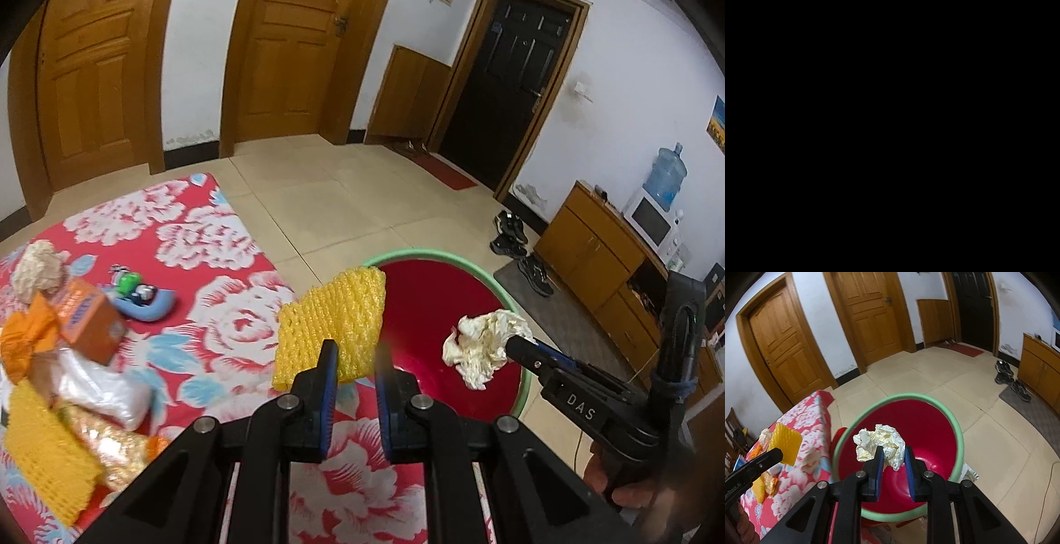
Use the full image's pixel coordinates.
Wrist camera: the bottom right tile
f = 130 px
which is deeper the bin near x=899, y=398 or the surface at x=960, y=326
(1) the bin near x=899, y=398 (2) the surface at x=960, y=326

2

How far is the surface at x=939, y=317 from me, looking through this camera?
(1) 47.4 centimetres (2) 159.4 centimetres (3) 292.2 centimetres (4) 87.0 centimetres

2

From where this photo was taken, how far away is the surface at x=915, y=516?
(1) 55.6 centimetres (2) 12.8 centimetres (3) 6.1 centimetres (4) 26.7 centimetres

2

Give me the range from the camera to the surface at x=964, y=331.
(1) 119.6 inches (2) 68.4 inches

2

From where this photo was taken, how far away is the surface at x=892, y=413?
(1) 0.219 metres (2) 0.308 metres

2

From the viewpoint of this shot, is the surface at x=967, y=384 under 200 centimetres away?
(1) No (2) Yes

2

